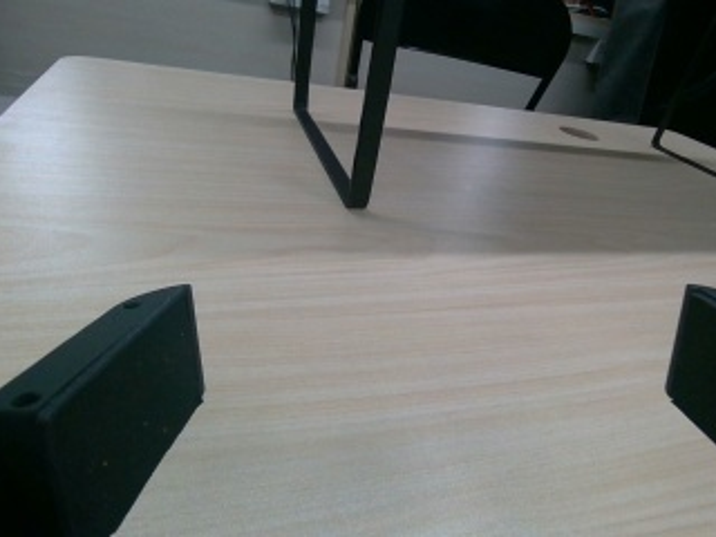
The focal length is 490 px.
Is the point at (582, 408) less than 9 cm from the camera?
no

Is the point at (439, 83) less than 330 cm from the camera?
yes

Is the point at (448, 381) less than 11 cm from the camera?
no

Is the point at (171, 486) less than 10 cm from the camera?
no

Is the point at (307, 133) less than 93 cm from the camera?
yes

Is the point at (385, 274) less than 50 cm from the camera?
yes

